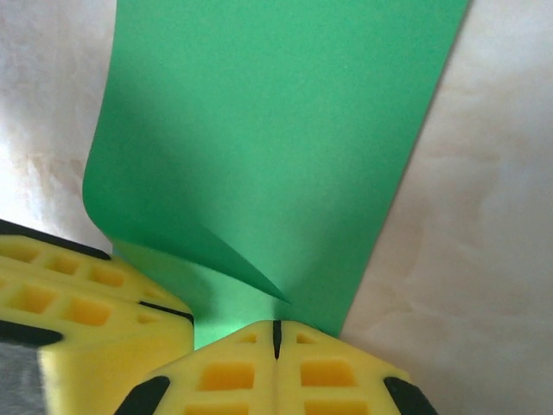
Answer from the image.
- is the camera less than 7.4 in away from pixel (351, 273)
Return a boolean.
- True
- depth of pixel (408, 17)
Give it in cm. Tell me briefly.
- In camera coordinates, pixel (408, 17) has a depth of 6 cm.
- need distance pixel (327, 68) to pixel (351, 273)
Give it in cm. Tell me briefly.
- In the real scene, pixel (327, 68) and pixel (351, 273) are separated by 5 cm, point to point.
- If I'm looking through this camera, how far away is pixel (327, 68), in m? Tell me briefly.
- The range from the camera to pixel (327, 68) is 0.07 m.
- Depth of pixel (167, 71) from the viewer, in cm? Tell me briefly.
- The distance between the lens and pixel (167, 71) is 10 cm.
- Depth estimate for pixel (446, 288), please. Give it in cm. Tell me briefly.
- The camera is separated from pixel (446, 288) by 7 cm.
